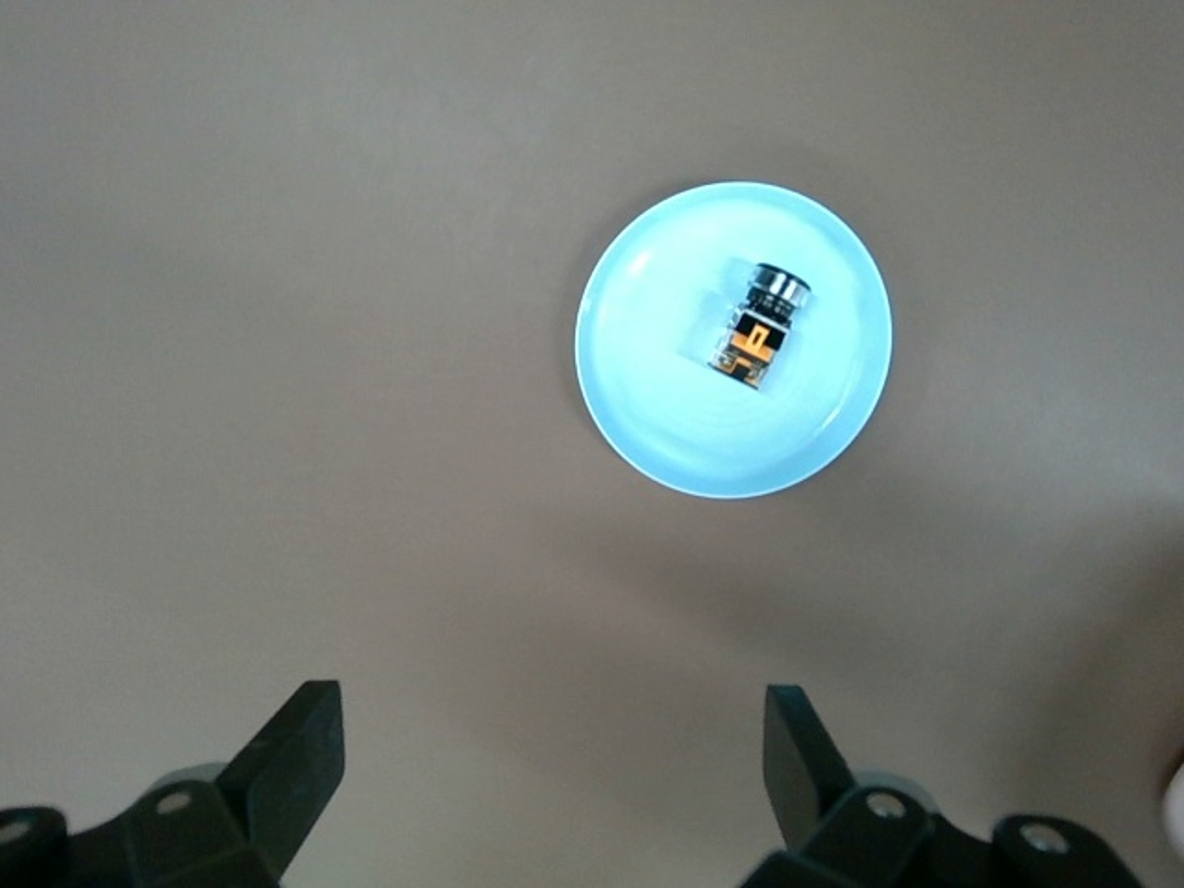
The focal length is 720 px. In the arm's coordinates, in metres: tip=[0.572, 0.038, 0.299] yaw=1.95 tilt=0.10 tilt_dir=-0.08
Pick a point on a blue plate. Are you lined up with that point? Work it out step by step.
Blue plate: at (709, 435)
Spot straight below the gripper: (603, 464)
Error right in the image ≈ 0.067 m
Error up in the image ≈ 0.019 m
Image right, in the arm's axes = (cos(yaw), sin(yaw)) = (cos(1.95), sin(1.95)) = (-0.370, 0.929)
Image up, in the arm's axes = (-sin(yaw), cos(yaw)) = (-0.929, -0.370)
Move = error right · image right + error up · image up = 0.067 · (-0.370, 0.929) + 0.019 · (-0.929, -0.370) = (-0.042, 0.055) m
Target = tip + move = (0.572, 0.038) + (-0.042, 0.055) = (0.530, 0.093) m
Distance to move = √((-0.042)² + 0.055²) = 0.069 m
Lined up (within 0.02 m)? 0.069 ≥ 0.02, so no
